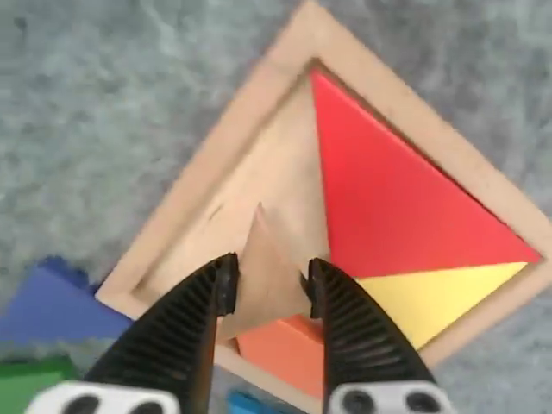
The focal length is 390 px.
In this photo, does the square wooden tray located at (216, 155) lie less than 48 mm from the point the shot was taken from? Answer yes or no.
No
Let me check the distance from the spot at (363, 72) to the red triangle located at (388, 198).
The segment joining the spot at (363, 72) and the red triangle located at (388, 198) has a length of 4.0 cm.
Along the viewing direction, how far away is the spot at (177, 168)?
From the lens, the spot at (177, 168) is about 12.9 cm away.
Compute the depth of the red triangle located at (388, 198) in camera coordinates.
In this image, the depth of the red triangle located at (388, 198) is roughly 12.4 cm.
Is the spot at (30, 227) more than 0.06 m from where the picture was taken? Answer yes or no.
Yes
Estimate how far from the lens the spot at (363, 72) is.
The distance between the lens and the spot at (363, 72) is 10.7 cm.
